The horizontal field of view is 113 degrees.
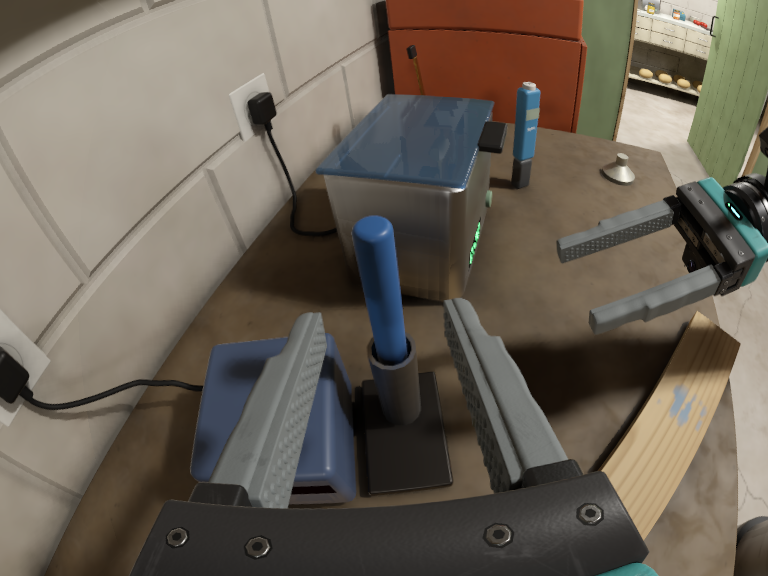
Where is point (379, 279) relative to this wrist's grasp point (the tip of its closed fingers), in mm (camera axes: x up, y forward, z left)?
(20, 36, 2)

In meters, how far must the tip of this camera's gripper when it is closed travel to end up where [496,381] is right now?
0.07

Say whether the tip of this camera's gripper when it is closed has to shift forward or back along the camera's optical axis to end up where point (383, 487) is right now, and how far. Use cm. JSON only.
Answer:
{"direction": "forward", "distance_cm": 12.0}

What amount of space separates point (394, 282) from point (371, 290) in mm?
13

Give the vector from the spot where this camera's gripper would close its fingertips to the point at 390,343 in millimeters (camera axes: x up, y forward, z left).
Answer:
(-20, 77, -4)

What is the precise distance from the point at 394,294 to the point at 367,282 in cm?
1.8

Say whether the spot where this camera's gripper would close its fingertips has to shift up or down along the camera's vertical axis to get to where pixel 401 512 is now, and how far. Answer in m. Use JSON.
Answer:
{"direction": "down", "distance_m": 0.020}

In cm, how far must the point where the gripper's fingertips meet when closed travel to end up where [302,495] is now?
18.0

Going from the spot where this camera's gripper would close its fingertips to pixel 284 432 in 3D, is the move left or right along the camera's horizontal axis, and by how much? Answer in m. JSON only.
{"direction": "left", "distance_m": 0.026}

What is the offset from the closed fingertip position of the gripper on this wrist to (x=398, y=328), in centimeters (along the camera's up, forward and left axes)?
(-0.9, 7.1, -0.9)

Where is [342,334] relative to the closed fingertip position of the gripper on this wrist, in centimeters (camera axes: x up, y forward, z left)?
(-3.4, 24.4, 4.4)

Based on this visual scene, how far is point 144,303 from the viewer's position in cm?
38.3

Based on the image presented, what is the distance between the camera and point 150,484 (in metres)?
0.31

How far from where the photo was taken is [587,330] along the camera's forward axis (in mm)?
376

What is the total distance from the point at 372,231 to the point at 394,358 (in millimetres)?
103

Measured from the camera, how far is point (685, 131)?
249.8 cm

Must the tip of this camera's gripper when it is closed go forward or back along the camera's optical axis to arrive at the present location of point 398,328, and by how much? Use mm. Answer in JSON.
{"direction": "forward", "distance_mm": 71}

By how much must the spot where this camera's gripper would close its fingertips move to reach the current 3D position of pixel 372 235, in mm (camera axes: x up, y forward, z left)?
(41, 18, 5)

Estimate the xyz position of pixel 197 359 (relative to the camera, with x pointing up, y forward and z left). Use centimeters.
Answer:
(-8.2, 40.7, 21.4)

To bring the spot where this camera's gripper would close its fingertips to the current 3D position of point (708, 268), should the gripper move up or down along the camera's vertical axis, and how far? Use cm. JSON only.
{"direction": "up", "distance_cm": 2.8}
